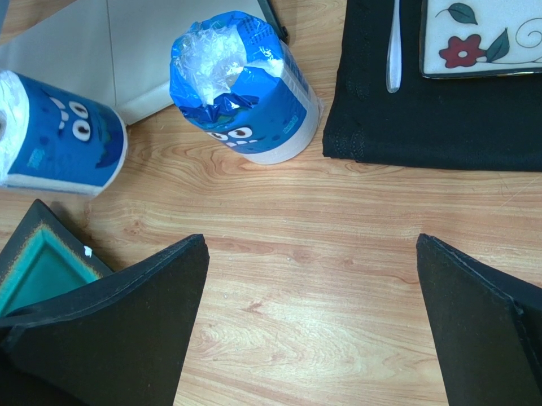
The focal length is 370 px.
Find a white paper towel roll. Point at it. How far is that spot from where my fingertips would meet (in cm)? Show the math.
Where the fingertips would meet: at (310, 243), depth: about 14.9 cm
White paper towel roll: at (56, 153), depth: about 34.8 cm
Ahead = object depth - fingertip depth = 34.8 - 14.9 = 19.9 cm
Right of the fingertips: about -24.5 cm
Down from the fingertips: about -6.4 cm
Straight-line distance = sqrt(ahead^2 + right^2 + down^2) = sqrt(19.9^2 + (-24.5)^2 + (-6.4)^2) = 32.2 cm
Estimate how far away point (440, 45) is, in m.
0.348
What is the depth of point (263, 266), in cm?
38.4
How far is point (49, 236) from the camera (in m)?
0.482
